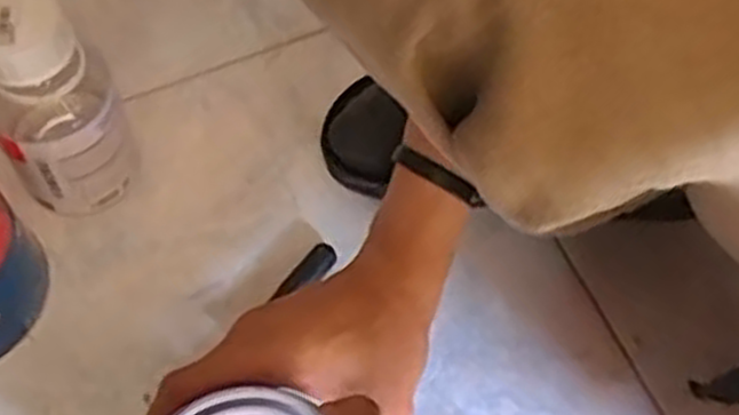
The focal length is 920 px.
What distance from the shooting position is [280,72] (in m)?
0.656

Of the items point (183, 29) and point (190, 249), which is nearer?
point (190, 249)

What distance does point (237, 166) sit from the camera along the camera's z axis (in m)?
0.622

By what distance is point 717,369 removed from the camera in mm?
570

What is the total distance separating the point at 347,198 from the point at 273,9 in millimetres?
165

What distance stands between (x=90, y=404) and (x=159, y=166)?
0.528ft

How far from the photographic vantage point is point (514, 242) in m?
0.592

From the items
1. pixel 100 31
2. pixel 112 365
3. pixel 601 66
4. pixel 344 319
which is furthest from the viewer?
pixel 100 31

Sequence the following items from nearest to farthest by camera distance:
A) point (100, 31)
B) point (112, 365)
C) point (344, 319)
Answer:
point (344, 319)
point (112, 365)
point (100, 31)

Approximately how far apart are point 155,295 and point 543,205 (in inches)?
16.04

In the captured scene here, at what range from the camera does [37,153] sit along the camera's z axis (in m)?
0.509

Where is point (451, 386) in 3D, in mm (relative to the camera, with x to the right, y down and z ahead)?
(50, 109, 569)

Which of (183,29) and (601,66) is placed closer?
(601,66)

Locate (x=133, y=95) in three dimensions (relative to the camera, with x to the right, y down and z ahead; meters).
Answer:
(-0.164, -0.078, 0.633)

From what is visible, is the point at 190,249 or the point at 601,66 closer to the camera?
the point at 601,66

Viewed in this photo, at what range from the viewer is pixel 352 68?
0.651 metres

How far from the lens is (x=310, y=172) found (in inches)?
24.45

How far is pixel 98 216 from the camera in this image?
23.62 inches

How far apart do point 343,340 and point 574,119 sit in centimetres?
27.8

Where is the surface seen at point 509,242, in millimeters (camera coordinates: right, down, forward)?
(90, 22, 593)

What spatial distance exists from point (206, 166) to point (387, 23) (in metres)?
0.452

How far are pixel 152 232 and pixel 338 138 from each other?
0.135m

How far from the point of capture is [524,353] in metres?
0.573
